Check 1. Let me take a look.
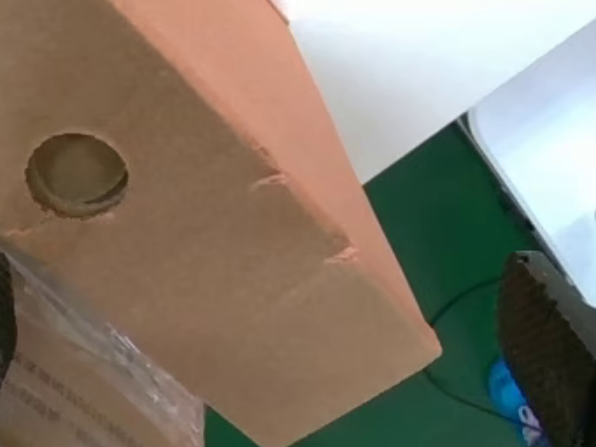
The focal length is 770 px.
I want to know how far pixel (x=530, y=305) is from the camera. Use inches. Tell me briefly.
6.0 inches.
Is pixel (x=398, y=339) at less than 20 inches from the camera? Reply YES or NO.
YES
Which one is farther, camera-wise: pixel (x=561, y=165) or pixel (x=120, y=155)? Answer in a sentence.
It's pixel (x=561, y=165).
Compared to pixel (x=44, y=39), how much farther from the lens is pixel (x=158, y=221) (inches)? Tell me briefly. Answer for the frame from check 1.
Just about 0.9 inches.
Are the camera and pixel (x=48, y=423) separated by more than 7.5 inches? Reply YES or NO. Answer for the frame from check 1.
YES
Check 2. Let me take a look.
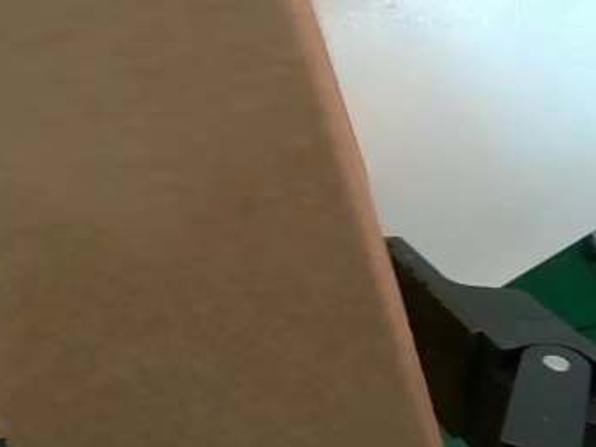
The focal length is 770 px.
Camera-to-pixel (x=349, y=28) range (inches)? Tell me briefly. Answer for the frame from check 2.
Somewhere near 12.0 inches.
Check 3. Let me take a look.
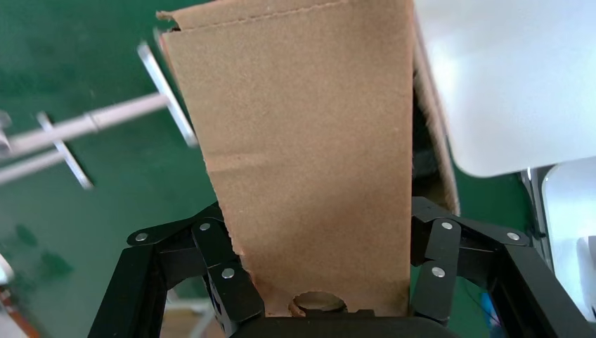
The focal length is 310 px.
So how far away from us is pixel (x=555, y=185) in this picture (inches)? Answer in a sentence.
That's 30.9 inches.
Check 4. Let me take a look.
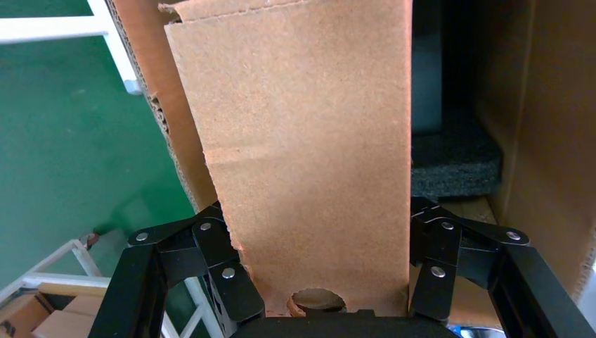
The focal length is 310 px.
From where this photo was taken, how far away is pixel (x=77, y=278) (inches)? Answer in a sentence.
That's 46.5 inches.
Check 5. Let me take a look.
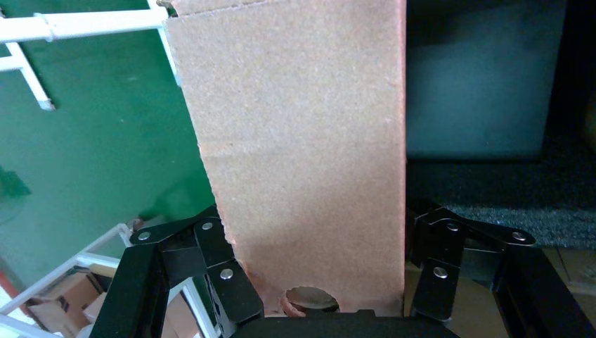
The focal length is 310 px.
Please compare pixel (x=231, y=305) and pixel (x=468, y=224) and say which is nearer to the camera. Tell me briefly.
pixel (x=231, y=305)
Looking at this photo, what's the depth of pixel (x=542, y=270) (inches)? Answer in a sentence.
It's about 3.6 inches away.
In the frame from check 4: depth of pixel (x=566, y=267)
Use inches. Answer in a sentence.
Its depth is about 8.8 inches.
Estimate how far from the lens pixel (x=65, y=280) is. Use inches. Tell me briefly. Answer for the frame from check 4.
Roughly 46.4 inches.
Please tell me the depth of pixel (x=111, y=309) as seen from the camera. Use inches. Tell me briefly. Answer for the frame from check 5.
Somewhere near 3.2 inches.
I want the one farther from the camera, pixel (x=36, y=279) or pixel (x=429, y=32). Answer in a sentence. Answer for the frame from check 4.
I think pixel (x=36, y=279).
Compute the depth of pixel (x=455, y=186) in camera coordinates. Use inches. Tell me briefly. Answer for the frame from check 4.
14.0 inches, roughly.
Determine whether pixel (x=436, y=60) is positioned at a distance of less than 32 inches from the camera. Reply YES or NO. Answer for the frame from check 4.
YES
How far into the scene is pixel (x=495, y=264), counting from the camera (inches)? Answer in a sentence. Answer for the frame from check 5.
It's roughly 4.1 inches from the lens.
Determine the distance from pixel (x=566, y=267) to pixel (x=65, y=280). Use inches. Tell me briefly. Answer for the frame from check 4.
approx 59.2 inches
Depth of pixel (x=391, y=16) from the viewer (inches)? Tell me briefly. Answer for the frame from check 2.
About 12.0 inches from the camera.
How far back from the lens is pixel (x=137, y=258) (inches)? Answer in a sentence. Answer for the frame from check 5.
The camera is 3.9 inches from pixel (x=137, y=258).
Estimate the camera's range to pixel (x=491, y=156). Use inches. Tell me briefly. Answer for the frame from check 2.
Depth: 13.9 inches.
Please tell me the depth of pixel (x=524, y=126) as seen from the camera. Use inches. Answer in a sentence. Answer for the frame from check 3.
It's about 18.0 inches away.
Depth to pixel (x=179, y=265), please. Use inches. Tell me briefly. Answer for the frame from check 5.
Looks like 4.4 inches.
